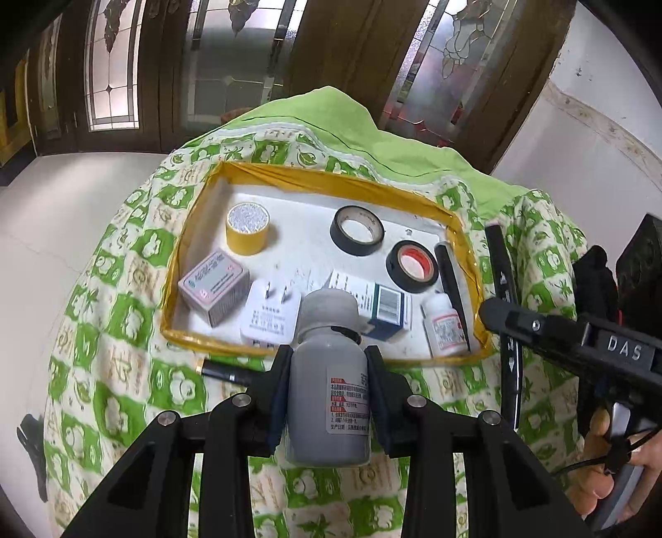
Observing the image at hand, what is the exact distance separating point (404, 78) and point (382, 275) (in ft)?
3.106

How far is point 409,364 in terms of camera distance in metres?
0.187

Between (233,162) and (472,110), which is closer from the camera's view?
(233,162)

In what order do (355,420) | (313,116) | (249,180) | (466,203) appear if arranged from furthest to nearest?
1. (466,203)
2. (313,116)
3. (249,180)
4. (355,420)

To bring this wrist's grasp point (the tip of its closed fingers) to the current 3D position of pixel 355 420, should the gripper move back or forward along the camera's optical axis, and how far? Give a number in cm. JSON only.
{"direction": "back", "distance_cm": 4.5}

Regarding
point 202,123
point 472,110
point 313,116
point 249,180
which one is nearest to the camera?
point 249,180

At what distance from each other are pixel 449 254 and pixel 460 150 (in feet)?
3.134

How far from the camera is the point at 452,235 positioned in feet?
0.956

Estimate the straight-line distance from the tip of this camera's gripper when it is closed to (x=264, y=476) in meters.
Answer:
0.111

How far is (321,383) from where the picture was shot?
90mm

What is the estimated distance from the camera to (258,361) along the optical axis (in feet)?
0.607

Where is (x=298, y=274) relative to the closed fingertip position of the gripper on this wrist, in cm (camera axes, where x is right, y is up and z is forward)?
(-2.6, 4.5, 10.6)

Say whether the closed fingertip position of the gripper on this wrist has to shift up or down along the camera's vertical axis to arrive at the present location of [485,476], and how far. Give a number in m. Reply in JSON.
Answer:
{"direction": "down", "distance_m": 0.019}

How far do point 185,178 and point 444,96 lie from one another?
1.029m

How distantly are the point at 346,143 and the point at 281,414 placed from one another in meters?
0.353

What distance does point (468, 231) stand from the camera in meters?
0.309

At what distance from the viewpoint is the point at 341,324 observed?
110 millimetres

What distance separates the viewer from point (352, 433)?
83mm

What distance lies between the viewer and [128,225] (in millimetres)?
199

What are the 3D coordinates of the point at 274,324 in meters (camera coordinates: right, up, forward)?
(-0.039, -0.028, 0.180)

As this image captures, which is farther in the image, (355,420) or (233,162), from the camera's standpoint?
(233,162)

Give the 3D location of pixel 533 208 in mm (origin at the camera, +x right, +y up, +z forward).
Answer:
(296, 110, 263)

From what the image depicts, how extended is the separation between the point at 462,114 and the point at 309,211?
39.35 inches

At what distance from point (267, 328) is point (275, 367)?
82 mm

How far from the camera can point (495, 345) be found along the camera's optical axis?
0.833ft

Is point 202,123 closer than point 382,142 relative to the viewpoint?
No

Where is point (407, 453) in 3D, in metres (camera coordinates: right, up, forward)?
(0.025, -0.053, 0.065)
